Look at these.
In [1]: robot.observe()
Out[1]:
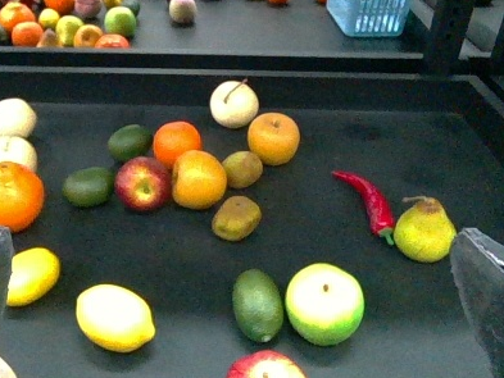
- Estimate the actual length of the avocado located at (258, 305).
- The actual length of the avocado located at (258, 305) is close to 82 mm.
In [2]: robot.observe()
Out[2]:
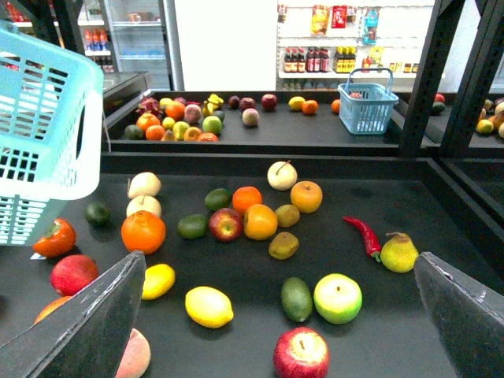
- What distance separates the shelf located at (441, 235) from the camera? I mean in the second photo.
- The estimated depth of the shelf located at (441, 235) from the camera is 762 mm.
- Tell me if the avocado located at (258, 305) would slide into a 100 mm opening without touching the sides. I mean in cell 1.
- Yes
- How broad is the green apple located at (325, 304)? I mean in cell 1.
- For the green apple located at (325, 304), the width is 84 mm.
